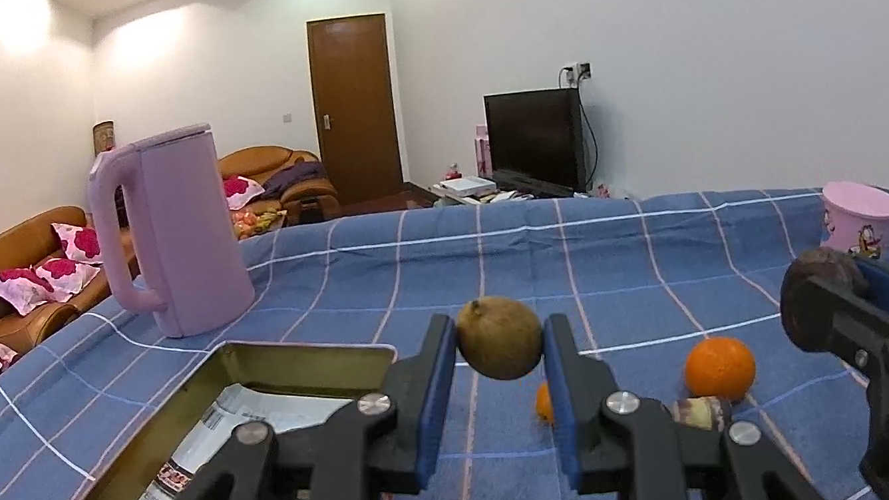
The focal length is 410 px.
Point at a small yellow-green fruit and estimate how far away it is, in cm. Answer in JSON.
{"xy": [501, 340], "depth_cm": 11.5}
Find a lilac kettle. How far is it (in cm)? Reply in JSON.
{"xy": [197, 283], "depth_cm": 33.9}
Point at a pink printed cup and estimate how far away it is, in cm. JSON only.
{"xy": [848, 223], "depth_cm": 29.7}
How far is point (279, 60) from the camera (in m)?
3.550
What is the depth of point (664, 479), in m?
0.055
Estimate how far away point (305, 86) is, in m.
3.757
